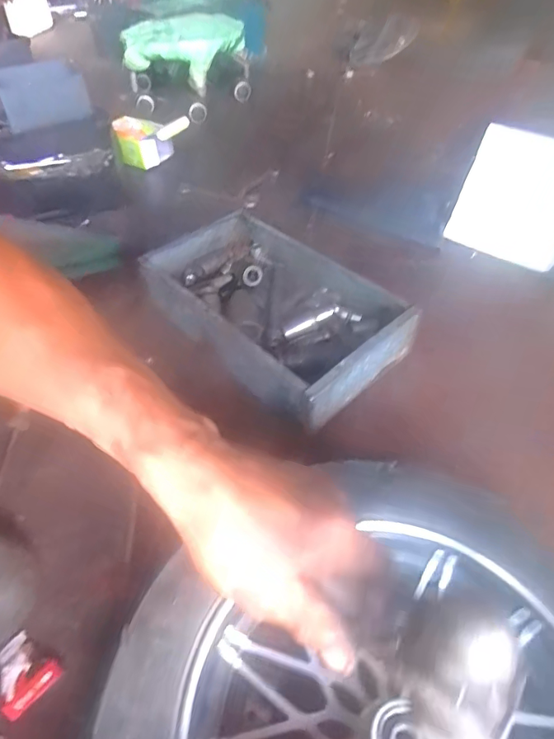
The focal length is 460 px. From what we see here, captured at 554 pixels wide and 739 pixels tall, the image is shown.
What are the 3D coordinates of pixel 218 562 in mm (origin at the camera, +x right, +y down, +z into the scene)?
(-28, 89, 218)

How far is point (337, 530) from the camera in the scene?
0.220 meters

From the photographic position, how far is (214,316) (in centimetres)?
56.4

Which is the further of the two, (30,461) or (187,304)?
(187,304)

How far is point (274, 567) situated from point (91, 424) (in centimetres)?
11.9

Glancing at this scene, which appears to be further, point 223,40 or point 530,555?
point 223,40

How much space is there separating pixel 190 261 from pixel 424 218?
0.417 metres

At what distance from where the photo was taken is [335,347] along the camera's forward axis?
0.607 m

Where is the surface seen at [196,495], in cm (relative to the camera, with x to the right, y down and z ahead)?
(-3.9, 6.0, 22.3)

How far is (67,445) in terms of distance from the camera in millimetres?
546

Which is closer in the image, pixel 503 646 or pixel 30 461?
pixel 503 646

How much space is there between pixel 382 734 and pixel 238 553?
0.546 feet

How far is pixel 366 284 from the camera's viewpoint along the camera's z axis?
25.04 inches

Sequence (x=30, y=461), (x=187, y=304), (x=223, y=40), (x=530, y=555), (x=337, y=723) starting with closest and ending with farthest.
(x=337, y=723) < (x=530, y=555) < (x=30, y=461) < (x=187, y=304) < (x=223, y=40)

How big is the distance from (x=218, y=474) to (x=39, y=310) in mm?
130

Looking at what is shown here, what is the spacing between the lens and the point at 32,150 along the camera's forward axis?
0.981m

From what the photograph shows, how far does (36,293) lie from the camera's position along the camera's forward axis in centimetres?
24.5

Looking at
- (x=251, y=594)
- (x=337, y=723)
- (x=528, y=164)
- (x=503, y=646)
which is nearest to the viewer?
(x=503, y=646)

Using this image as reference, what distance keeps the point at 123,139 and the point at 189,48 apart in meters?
0.397

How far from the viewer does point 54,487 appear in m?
0.544

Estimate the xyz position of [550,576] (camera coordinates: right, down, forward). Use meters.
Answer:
(0.196, 0.148, 0.349)

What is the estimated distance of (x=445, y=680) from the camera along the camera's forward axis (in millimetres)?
171

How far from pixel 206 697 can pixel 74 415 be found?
0.683ft
